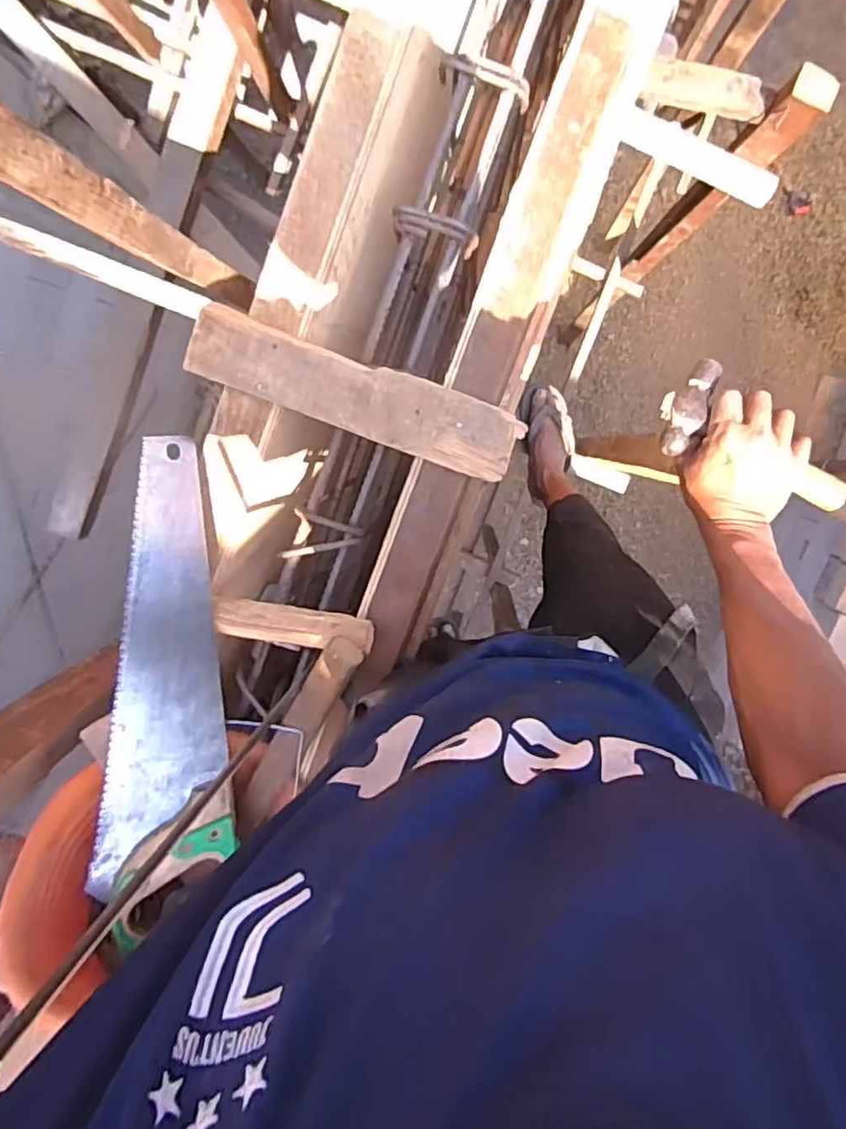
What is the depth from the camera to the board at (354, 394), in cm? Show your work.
Opposite edges: (192, 335), (512, 452)
True span across the line of sight: about 35.8 cm
Span in pixels = sqrt((512 - 192)^2 + (452 - 335)^2) = 341 px
Focal length: about 620 px
Distance from the camera = focal length * true span / span in pixels = 620 * 35.8 / 341 = 65.1 cm
